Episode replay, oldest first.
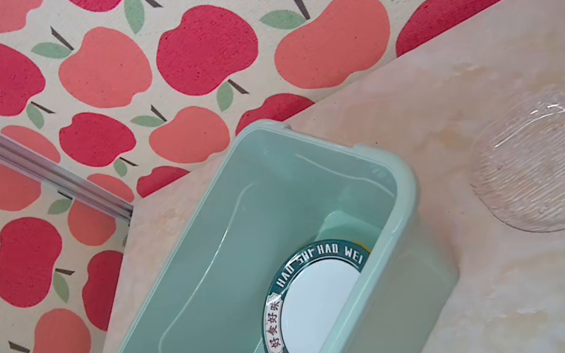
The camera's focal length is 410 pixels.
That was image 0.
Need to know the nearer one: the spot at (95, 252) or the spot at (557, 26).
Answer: spot at (557, 26)
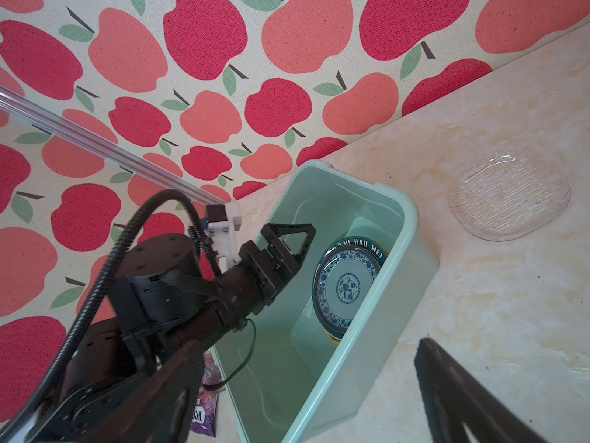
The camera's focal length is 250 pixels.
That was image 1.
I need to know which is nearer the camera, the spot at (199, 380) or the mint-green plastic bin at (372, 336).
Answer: spot at (199, 380)
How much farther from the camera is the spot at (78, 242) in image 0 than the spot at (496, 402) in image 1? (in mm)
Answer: 865
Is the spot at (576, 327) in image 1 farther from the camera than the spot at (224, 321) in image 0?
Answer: No.
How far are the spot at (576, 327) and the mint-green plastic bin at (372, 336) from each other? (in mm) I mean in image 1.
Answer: 240
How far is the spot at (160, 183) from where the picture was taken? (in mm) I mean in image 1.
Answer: 891
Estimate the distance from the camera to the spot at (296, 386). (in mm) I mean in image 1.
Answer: 450
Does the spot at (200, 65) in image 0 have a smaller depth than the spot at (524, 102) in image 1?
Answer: No.
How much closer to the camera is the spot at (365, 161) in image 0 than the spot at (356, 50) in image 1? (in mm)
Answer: 116
